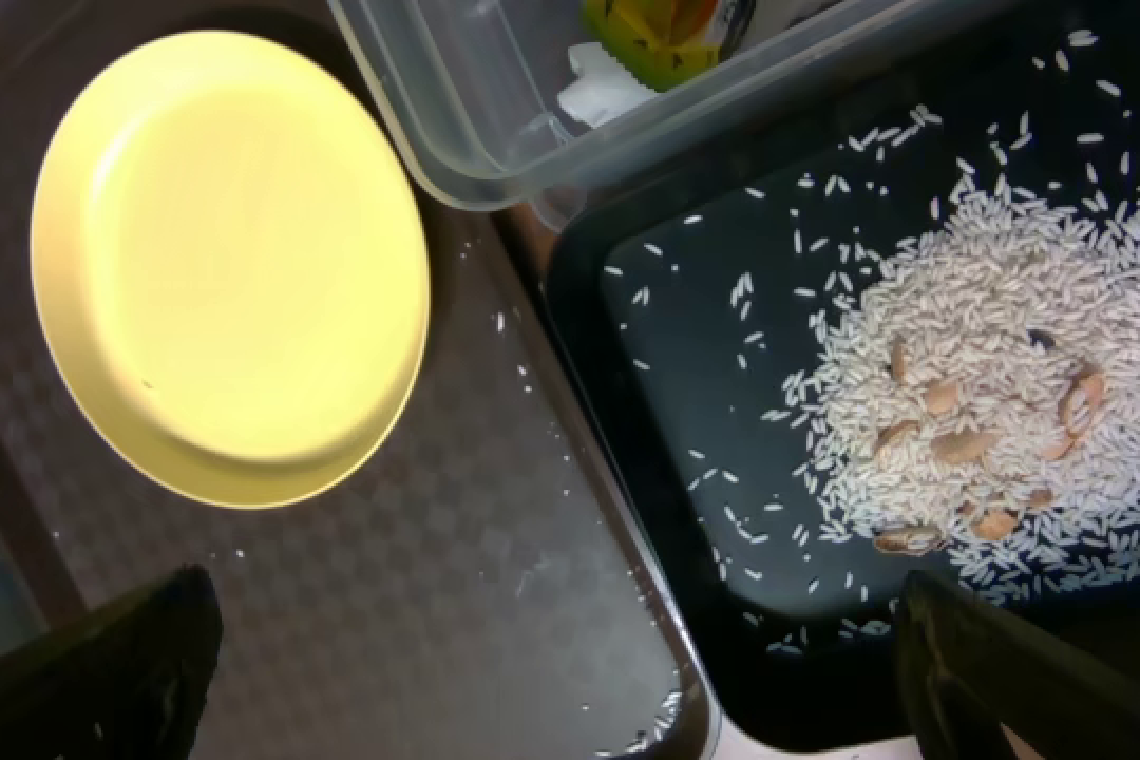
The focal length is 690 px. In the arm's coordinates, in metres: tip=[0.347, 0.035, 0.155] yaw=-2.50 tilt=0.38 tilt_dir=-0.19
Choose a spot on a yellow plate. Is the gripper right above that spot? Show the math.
Yellow plate: at (231, 286)
Spot straight below the gripper: (664, 409)
Error right in the image ≈ -0.181 m
Error up in the image ≈ 0.043 m
Image right, in the arm's axes = (cos(yaw), sin(yaw)) = (cos(-2.50), sin(-2.50)) = (-0.801, -0.598)
Image up, in the arm's axes = (-sin(yaw), cos(yaw)) = (0.598, -0.801)
Move = error right · image right + error up · image up = -0.181 · (-0.801, -0.598) + 0.043 · (0.598, -0.801) = (0.171, 0.074) m
New position = tip + move = (0.347, 0.035) + (0.171, 0.074) = (0.518, 0.109) m
Distance to move = √(0.171² + 0.074²) = 0.186 m
Lined up (within 0.02 m)? 0.186 ≥ 0.02, so no
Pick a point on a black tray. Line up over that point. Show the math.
Black tray: at (809, 704)
Spot straight below the gripper: (664, 409)
Error right in the image ≈ 0.056 m
Error up in the image ≈ -0.104 m
Image right, in the arm's axes = (cos(yaw), sin(yaw)) = (cos(-2.50), sin(-2.50)) = (-0.801, -0.598)
Image up, in the arm's axes = (-sin(yaw), cos(yaw)) = (0.598, -0.801)
Move = error right · image right + error up · image up = 0.056 · (-0.801, -0.598) + (-0.104) · (0.598, -0.801) = (-0.107, 0.050) m
New position = tip + move = (0.347, 0.035) + (-0.107, 0.050) = (0.240, 0.085) m
Distance to move = √((-0.107)² + 0.050²) = 0.118 m
Lined up to begin with (within 0.02 m)? 0.118 ≥ 0.02, so no
